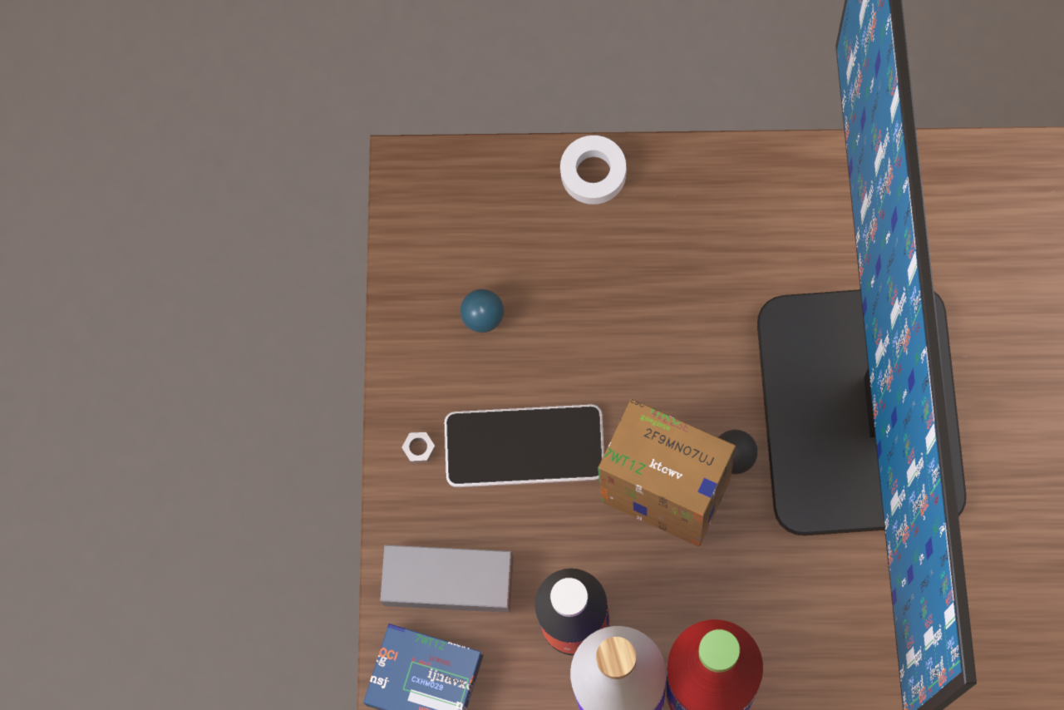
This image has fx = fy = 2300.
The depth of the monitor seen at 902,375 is 1.71 m.
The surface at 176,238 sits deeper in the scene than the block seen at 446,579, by 1.01 m.
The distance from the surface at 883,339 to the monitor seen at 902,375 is 0.11 m.
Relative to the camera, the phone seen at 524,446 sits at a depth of 2.06 m.
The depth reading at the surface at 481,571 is 2.01 m.
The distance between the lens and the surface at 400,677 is 2.00 m.
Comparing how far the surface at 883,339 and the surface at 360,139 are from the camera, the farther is the surface at 360,139.
